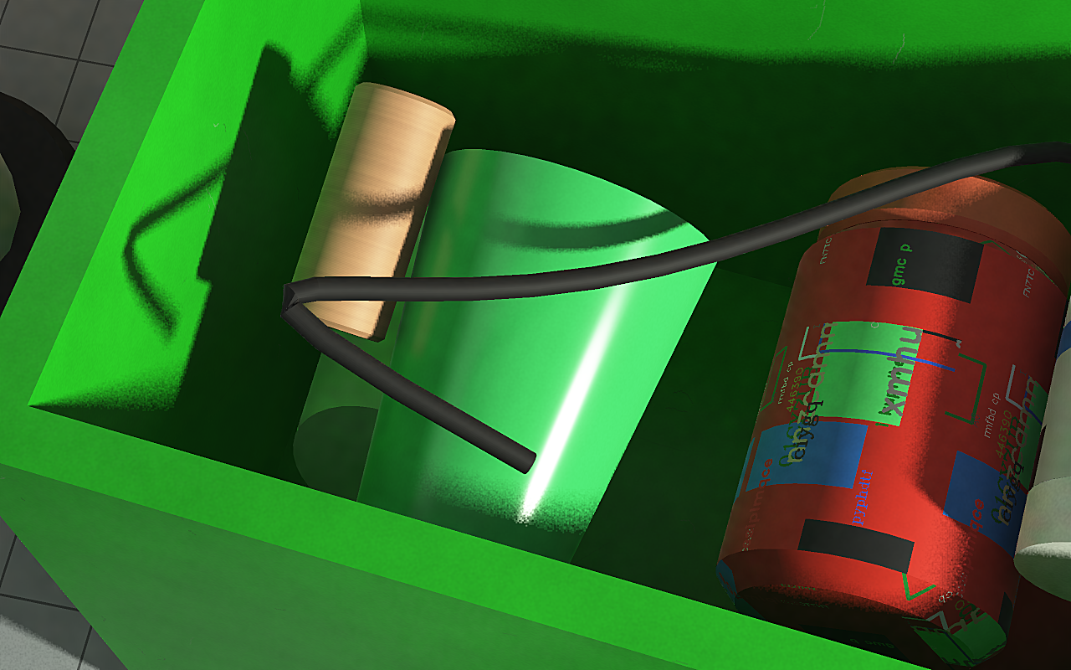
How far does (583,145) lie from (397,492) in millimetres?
184

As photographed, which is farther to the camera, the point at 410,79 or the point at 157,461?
the point at 410,79

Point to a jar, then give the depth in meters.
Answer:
(904,425), 0.427 meters

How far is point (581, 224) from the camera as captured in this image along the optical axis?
43.2cm

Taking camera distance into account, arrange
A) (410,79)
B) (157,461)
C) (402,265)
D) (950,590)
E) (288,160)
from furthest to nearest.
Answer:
(410,79) → (288,160) → (402,265) → (950,590) → (157,461)

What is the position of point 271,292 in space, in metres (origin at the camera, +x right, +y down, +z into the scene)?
(-0.075, -0.012, 0.539)

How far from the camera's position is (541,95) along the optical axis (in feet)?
1.851

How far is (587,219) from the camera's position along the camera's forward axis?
432 mm

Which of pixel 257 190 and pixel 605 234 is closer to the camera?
pixel 605 234

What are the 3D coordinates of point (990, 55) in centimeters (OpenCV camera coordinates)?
(11.4, -7.0, 48.0)

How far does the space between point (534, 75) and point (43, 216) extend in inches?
6.59

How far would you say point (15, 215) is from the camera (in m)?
0.601

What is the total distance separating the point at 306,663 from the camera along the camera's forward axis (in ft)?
1.518

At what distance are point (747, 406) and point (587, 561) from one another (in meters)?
0.073

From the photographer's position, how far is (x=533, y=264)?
1.416 ft

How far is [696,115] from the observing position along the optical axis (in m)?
0.549

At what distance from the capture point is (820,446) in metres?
0.431

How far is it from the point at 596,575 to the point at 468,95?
24.4 centimetres

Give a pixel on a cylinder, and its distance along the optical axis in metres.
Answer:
(374, 200), 0.443 metres
